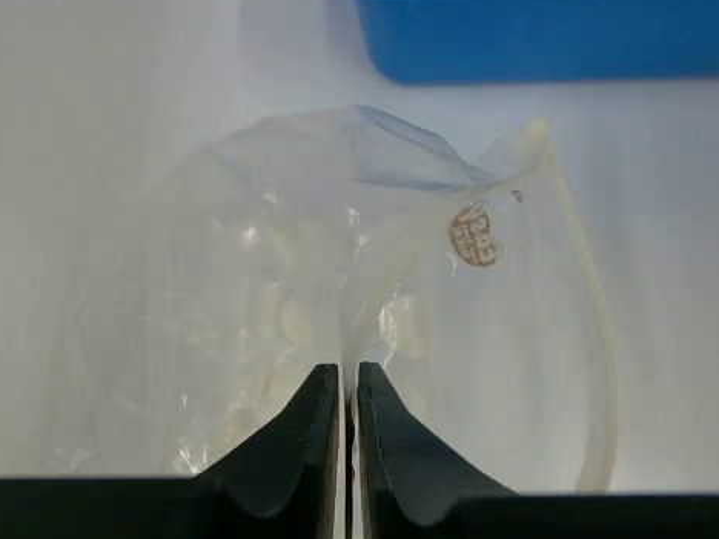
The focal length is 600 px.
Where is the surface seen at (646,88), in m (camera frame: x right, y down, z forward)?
(0.177, -0.112, 0.380)

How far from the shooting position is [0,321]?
13.88 inches

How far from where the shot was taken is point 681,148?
1.205 feet

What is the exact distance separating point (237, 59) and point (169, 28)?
0.055 metres

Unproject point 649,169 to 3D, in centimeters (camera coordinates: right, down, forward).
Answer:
(17.2, -5.9, 36.4)

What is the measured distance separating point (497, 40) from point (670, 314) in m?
0.177

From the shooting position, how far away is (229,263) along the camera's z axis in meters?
0.354

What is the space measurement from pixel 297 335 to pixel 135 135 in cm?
17.2

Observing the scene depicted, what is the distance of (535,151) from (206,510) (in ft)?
1.181

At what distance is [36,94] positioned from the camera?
39.9 centimetres

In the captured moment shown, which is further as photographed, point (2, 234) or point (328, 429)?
point (2, 234)

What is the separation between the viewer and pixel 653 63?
1.149ft

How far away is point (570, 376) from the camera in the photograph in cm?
32.8

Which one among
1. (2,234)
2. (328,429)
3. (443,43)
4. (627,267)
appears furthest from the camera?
(2,234)

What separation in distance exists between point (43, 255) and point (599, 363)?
0.334 m

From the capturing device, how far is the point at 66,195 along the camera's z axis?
375 mm

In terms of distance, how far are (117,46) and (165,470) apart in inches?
11.05

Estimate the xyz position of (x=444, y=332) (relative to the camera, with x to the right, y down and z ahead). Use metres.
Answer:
(0.047, 0.035, 0.334)

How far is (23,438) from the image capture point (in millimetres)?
331

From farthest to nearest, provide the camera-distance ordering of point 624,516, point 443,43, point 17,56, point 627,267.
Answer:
point 17,56 → point 627,267 → point 443,43 → point 624,516

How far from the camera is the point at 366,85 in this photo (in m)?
0.389

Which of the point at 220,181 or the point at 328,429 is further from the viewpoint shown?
the point at 220,181

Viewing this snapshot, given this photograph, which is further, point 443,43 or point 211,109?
point 211,109
